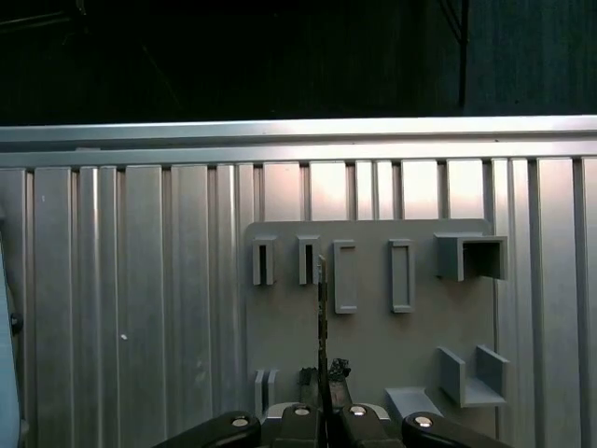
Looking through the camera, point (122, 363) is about 12 inches away.
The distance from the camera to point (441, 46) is 46 inches.
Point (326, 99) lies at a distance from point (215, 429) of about 45 inches.
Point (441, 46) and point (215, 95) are 29 inches apart.
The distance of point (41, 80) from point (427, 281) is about 53 inches.
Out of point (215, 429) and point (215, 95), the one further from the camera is point (215, 95).
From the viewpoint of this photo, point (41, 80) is 45 inches away.
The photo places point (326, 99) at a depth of 45 inches.
